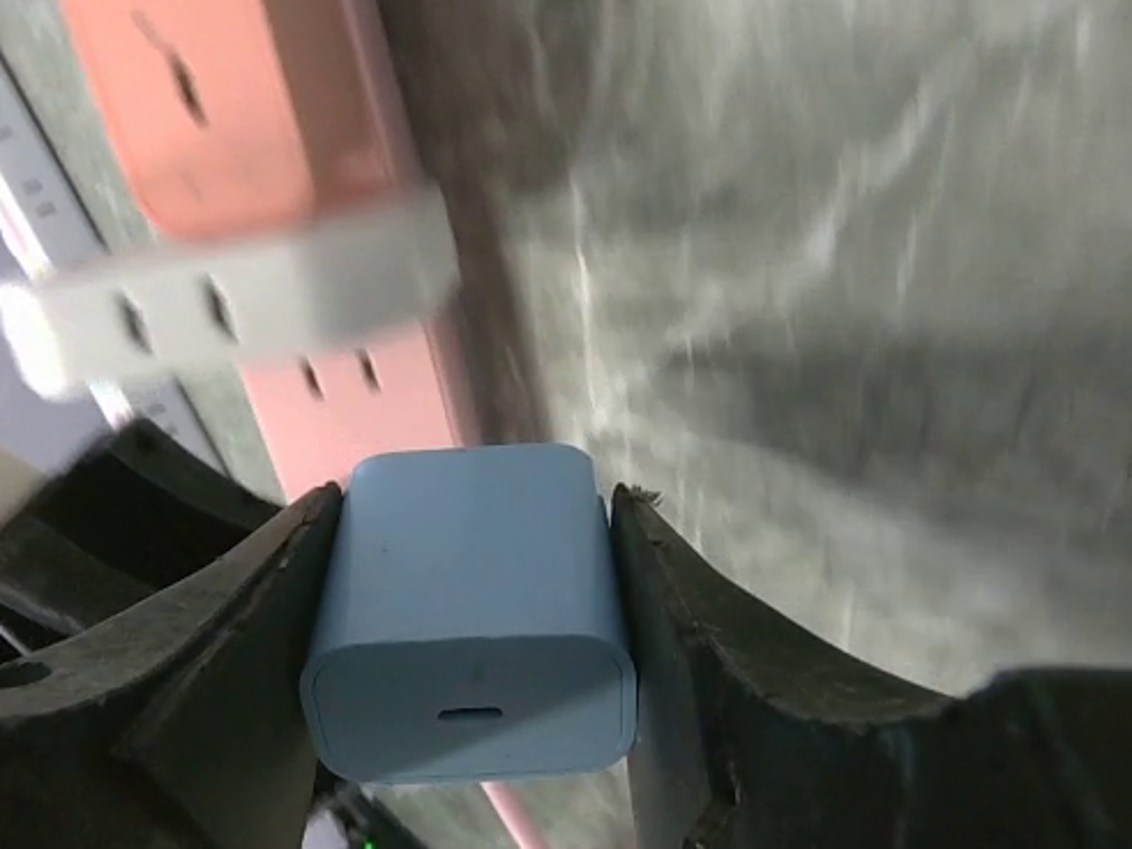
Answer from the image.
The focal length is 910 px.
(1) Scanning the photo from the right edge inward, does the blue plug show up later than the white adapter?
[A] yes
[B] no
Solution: B
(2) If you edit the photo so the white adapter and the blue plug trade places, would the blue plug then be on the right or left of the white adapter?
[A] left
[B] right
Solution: A
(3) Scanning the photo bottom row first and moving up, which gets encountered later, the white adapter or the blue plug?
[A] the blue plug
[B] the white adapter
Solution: B
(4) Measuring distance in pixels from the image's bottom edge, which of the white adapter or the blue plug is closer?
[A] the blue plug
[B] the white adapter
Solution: A
